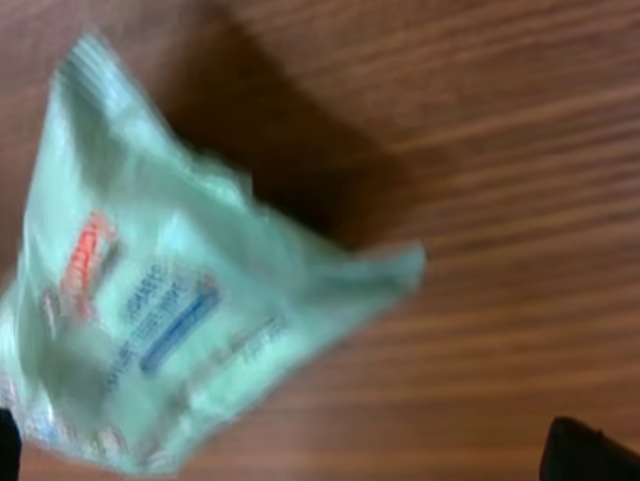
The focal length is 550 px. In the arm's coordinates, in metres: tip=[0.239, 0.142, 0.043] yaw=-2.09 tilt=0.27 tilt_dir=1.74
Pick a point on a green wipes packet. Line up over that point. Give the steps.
Green wipes packet: pixel (178, 295)
Where the gripper would land: (305, 338)
Gap right in the picture ≈ -0.026 m
Gap up in the picture ≈ 0.009 m
Picture right, in the arm's axes = (cos(yaw), sin(yaw)) = (cos(-2.09), sin(-2.09)) = (-0.496, -0.868)
Picture up, in the arm's axes = (-sin(yaw), cos(yaw)) = (0.868, -0.496)
Move = gap right × picture right + gap up × picture up = -0.026 × (-0.496, -0.868) + 0.009 × (0.868, -0.496) = (0.021, 0.018) m
Target = tip + move = (0.239, 0.142) + (0.021, 0.018) = (0.260, 0.160) m
Length of the move = √(0.021² + 0.018²) = 0.028 m
Lined up before moving (within 0.02 m)? 0.028 ≥ 0.02, so no
